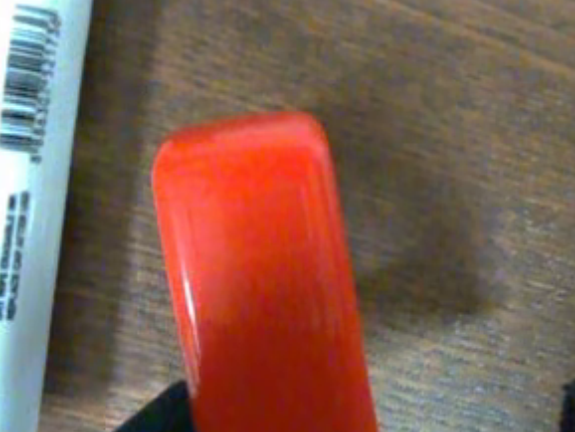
**When you look at this picture and think about how far things are from the camera, which would you say is nearer, the whiteboard marker at (2, 204) or the point at (273, 351)?
Options: the whiteboard marker at (2, 204) | the point at (273, 351)**
the point at (273, 351)

**What distance separates the point at (416, 287) from the camera?
Options: 11.4 centimeters | 6.1 centimeters**
11.4 centimeters

**So how far away from us is the point at (396, 10) in this picture?
Options: 7.2 centimeters | 11.2 centimeters**
11.2 centimeters

**Which one is closer up, the point at (188, 233) or the point at (512, 74)?
Options: the point at (512, 74) | the point at (188, 233)**
the point at (188, 233)

